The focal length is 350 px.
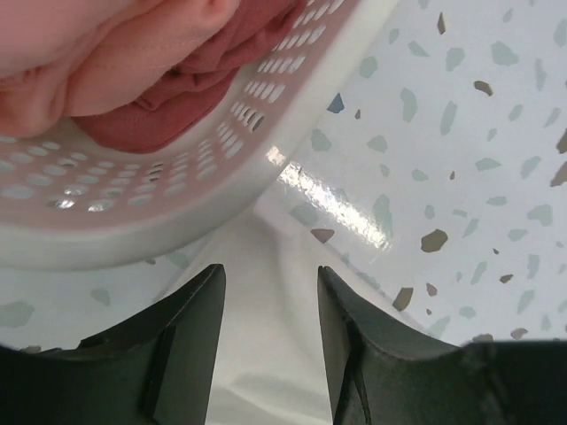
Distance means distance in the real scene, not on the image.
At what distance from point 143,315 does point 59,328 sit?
12.7 centimetres

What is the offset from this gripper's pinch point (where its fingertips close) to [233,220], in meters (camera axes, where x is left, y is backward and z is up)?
(0.022, -0.036, 0.021)

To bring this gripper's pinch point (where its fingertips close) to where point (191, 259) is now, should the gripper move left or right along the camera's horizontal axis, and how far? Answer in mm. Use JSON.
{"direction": "left", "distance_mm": 44}

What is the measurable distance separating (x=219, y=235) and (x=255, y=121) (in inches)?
3.38

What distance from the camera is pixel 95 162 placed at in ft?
0.484

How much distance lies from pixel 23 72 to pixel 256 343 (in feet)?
0.549

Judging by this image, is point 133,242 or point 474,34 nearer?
point 133,242

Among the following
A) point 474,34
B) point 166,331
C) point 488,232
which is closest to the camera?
point 166,331

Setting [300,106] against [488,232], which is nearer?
[300,106]

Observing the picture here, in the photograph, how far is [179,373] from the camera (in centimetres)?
8.2

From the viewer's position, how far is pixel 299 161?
0.616 feet

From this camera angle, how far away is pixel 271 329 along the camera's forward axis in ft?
0.669

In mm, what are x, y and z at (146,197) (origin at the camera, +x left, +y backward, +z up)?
(46, -112, 6)

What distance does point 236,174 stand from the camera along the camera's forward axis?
95 mm

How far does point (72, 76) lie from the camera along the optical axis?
12.0cm

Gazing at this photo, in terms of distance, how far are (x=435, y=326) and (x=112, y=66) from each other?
231 mm

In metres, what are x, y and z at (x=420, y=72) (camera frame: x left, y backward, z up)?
(-0.073, -0.192, 0.080)

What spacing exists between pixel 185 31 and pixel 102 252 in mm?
73

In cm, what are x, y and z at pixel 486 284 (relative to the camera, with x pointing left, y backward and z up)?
(-13.4, -23.2, -4.7)

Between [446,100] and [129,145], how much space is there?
0.173 meters

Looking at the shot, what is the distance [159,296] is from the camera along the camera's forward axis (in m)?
0.187

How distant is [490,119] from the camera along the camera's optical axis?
20.7cm

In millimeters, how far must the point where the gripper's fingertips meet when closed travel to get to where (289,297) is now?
59

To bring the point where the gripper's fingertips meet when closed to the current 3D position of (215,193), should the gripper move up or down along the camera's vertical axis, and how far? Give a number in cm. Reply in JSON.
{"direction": "up", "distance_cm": 3.0}

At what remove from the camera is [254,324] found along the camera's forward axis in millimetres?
201

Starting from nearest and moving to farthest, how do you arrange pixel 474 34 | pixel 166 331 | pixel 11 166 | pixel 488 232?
pixel 166 331 → pixel 11 166 → pixel 474 34 → pixel 488 232

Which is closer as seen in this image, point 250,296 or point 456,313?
point 250,296
